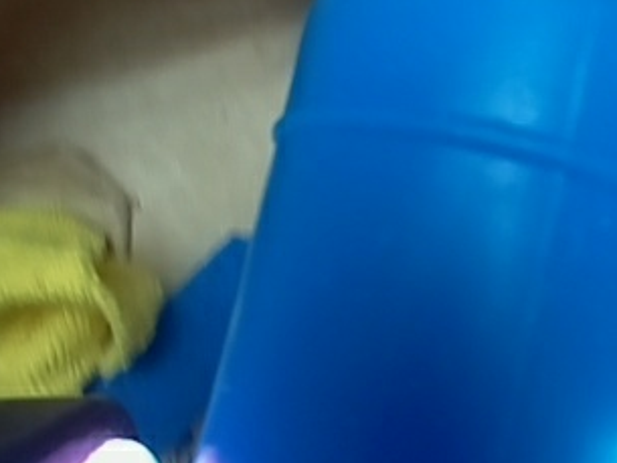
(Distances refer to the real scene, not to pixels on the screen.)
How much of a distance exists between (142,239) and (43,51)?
2.40 inches

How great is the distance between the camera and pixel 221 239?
203 millimetres

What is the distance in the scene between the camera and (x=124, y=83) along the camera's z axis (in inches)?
7.87

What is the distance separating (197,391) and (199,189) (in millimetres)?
59

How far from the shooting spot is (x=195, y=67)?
20.1cm

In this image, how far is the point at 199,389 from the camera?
0.606 ft

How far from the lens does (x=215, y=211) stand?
0.20 m

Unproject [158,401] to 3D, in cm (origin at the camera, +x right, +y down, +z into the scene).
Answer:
(-4.0, 4.6, 18.2)

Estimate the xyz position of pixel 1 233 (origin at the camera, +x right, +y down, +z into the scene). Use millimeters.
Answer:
(-72, 1, 158)

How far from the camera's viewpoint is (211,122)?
203mm

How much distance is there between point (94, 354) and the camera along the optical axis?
169mm

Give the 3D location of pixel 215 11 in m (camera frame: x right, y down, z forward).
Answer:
(-0.028, -0.065, 0.197)

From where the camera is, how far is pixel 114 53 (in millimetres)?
197

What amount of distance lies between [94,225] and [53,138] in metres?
0.03

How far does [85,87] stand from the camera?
0.652 feet
